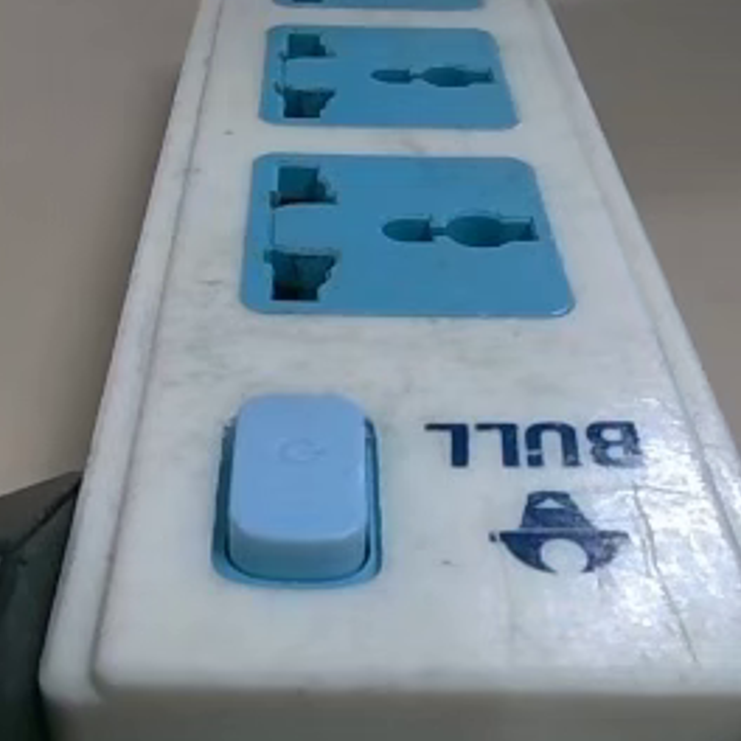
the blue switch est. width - 1.1 centimetres
